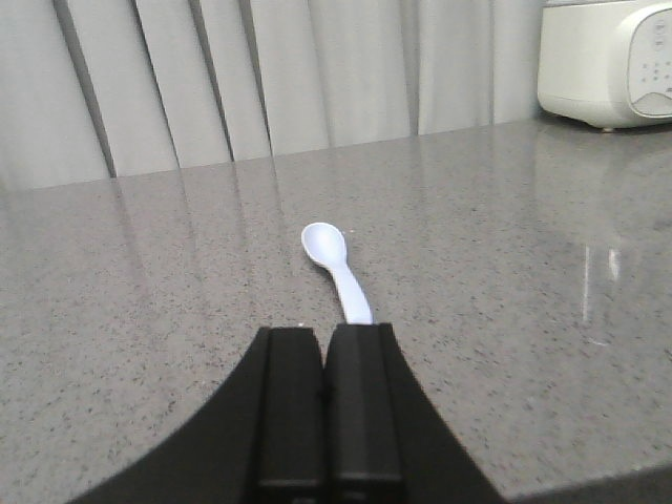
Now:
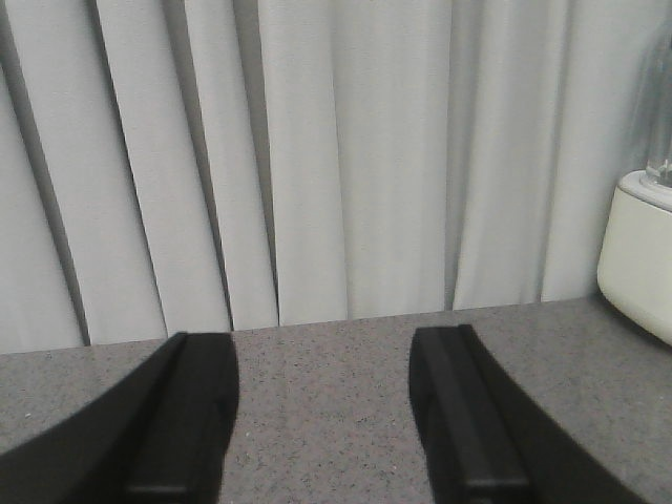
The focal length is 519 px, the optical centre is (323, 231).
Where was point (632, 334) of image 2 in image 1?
[566, 128]
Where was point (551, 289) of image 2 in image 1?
[501, 111]
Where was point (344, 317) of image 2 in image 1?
[326, 146]
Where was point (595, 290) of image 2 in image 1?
[538, 109]
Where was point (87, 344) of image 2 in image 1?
[113, 176]
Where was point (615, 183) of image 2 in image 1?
[542, 6]
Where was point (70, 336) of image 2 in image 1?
[100, 171]
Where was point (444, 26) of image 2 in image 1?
out of view
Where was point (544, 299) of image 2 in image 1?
[496, 121]
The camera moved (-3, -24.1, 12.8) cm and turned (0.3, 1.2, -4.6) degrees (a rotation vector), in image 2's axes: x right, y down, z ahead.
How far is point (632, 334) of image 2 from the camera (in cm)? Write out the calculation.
Same point in image 1: (566, 128)
Lens distortion: small
With the camera's turn undone = (566, 128) rotated by (-0.3, -1.2, 4.6) degrees = (560, 151)
Parallax in y = 151 - 334 = -183 px
Pixels from centre = 151 - 231 = -80 px
Depth = (focal length * move down - pixels from centre * move ahead) / parallax = (519 * (-24.1) - (-80) * 12.8) / (-183) = (-12507.9 - (-1024)) / (-183) = -11483.9 / (-183) = 62.8 cm
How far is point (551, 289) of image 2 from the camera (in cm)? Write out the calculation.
Same point in image 1: (501, 111)
Lens distortion: small
With the camera's turn undone = (501, 111) rotated by (-0.3, -1.2, 4.6) degrees = (498, 129)
Parallax in y = 129 - 289 = -160 px
Pixels from centre = 129 - 231 = -102 px
Depth = (focal length * move down - pixels from centre * move ahead) / parallax = (519 * (-24.1) - (-102) * 12.8) / (-160) = (-12507.9 - (-1305.6)) / (-160) = -11202.3 / (-160) = 70.0 cm
